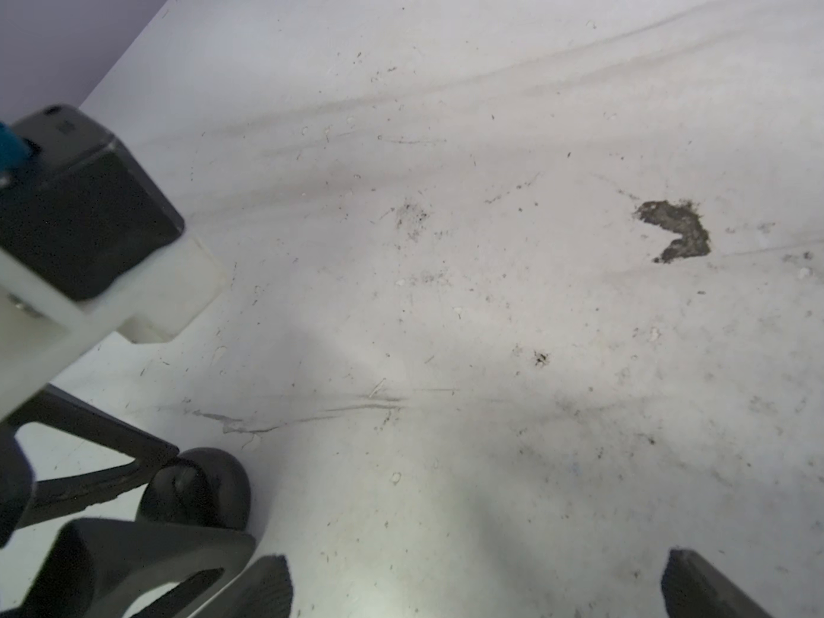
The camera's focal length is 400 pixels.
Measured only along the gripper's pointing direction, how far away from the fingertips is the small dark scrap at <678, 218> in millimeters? About 105 mm.
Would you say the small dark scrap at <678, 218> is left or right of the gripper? Right for the small dark scrap at <678, 218>.
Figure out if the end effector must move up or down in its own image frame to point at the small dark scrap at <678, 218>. Up, toward the small dark scrap at <678, 218>.
